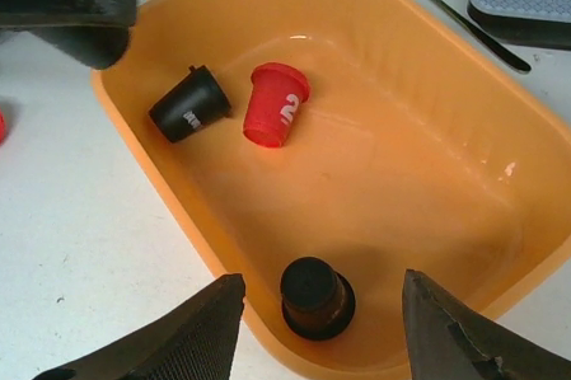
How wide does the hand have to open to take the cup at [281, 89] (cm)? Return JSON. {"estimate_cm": 2.7}
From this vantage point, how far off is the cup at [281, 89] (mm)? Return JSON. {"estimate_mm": 285}
